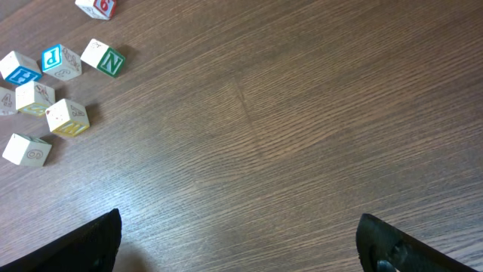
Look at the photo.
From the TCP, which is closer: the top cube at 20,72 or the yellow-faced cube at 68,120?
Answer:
the yellow-faced cube
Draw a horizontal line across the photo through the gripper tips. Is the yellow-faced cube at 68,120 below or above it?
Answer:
above
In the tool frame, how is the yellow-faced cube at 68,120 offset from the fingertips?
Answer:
left by 0.195 m; down by 0.028 m; forward by 0.185 m
